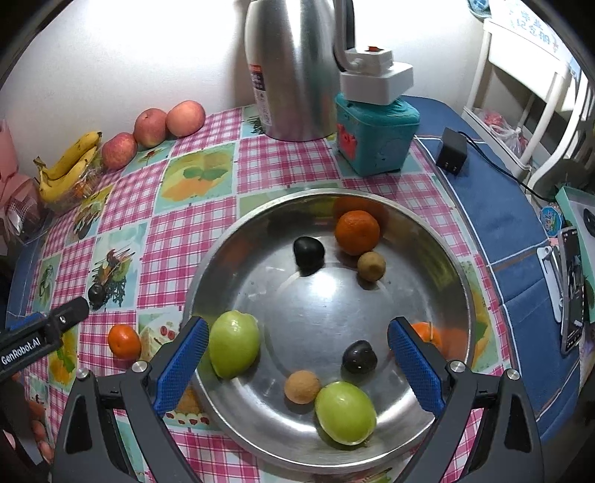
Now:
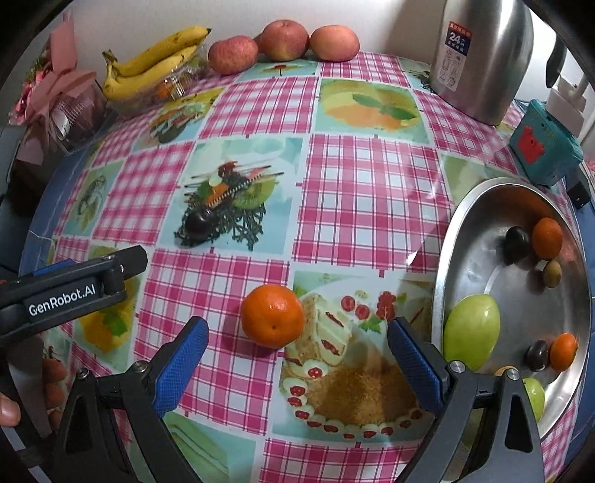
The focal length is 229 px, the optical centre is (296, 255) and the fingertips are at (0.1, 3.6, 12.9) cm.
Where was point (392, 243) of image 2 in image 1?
[187, 286]
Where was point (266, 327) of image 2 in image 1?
[115, 346]
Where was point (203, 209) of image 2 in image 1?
[96, 286]
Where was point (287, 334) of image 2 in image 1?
[126, 350]
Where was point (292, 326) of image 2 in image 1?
[128, 345]
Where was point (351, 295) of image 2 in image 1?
[164, 325]
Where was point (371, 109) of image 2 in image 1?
[193, 179]
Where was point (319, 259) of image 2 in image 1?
[148, 306]
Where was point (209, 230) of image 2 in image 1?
[101, 298]
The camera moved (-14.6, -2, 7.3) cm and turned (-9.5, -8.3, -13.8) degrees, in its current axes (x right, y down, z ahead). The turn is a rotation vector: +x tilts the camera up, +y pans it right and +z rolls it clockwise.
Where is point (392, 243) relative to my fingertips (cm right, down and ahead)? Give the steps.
In image 1: (187, 286)
Lens distortion: too large to triangulate
Depth ≈ 15.1 cm
Right of the camera ≈ 6.8 cm
Down from the camera ≈ -0.8 cm
Offset = (right, down, depth) − fingertips = (6.8, -0.8, 15.1) − (0.1, 3.6, 12.9) = (6.7, -4.4, 2.2) cm
Between the fingers? no
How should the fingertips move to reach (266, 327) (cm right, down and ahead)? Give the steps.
In image 1: (115, 346)
Lens distortion: too large to triangulate
Depth ≈ 11.5 cm
Right of the camera ≈ -1.6 cm
Down from the camera ≈ 3.8 cm
Offset = (right, down, depth) − fingertips = (-1.6, 3.8, 11.5) − (0.1, 3.6, 12.9) = (-1.7, 0.2, -1.4) cm
Between the fingers? yes
